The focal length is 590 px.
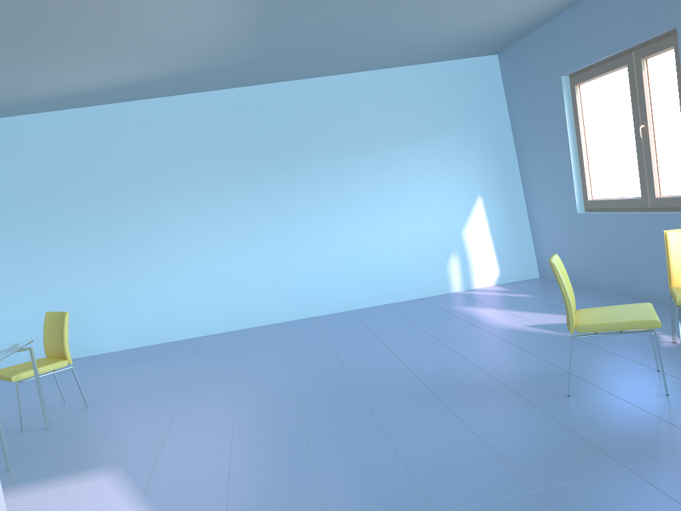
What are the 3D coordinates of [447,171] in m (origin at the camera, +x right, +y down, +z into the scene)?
(1.16, -0.92, 6.42)

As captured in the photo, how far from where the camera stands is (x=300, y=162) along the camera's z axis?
621cm

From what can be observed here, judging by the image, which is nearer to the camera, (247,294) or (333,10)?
(333,10)

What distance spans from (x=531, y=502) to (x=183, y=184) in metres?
4.81

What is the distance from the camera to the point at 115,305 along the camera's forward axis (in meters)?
6.05

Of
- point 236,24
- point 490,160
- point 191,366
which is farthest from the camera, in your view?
point 490,160

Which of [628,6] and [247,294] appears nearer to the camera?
[628,6]

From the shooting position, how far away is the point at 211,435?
3.30 metres

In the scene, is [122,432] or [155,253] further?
[155,253]

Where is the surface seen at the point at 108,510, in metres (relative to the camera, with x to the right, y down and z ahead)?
(-1.02, 1.12, 2.60)

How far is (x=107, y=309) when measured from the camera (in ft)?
19.8

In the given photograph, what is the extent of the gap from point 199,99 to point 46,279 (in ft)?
7.87

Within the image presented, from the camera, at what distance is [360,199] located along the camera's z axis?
6274 mm

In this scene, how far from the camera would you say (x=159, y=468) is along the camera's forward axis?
2957 mm

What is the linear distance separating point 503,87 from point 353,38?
2325 millimetres

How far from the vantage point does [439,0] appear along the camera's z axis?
4301mm

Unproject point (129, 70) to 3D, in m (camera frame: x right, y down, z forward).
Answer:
(-1.75, -1.53, 4.87)

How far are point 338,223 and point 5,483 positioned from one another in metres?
3.90

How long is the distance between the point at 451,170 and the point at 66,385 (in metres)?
4.31

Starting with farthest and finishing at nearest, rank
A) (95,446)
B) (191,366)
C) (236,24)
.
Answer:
(191,366) → (236,24) → (95,446)

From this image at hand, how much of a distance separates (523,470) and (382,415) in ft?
3.16

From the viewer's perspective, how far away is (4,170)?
5845mm

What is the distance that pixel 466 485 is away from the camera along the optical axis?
2329 mm
